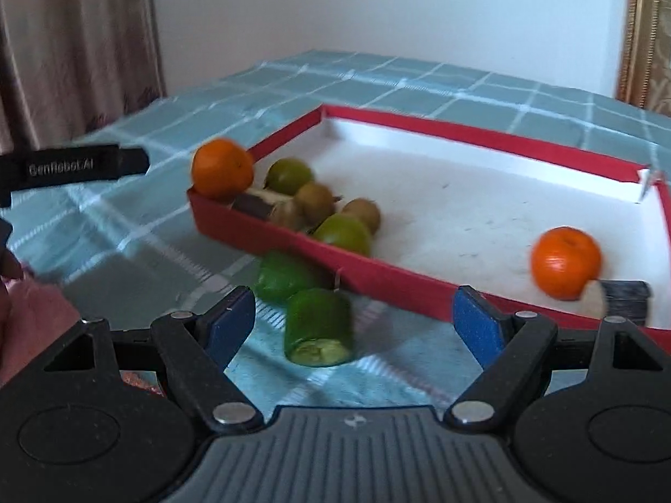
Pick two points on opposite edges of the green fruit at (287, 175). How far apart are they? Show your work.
Real span ≈ 3.0 cm
Opposite edges: (268, 169), (307, 182)
Span in the image = √((307 - 268)² + (182 - 169)²) = 41 px
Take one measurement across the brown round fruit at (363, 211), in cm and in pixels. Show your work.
Real span ≈ 2.4 cm
Opposite edges: (349, 201), (380, 223)
Span in the image = √((380 - 349)² + (223 - 201)²) = 38 px
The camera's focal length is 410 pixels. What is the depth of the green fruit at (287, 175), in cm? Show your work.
Distance from the camera = focal length · real span / span in the image = 410 · 3.0 / 41 = 30.0 cm
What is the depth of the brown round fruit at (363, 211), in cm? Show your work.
Distance from the camera = focal length · real span / span in the image = 410 · 2.4 / 38 = 25.9 cm
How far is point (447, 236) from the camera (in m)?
0.267
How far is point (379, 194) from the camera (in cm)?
31.1
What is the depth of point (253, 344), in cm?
19.3
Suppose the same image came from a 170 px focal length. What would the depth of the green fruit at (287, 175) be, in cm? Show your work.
Distance from the camera = focal length · real span / span in the image = 170 · 3.0 / 41 = 12.4 cm
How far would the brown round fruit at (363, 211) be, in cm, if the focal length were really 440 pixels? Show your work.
Distance from the camera = focal length · real span / span in the image = 440 · 2.4 / 38 = 27.8 cm
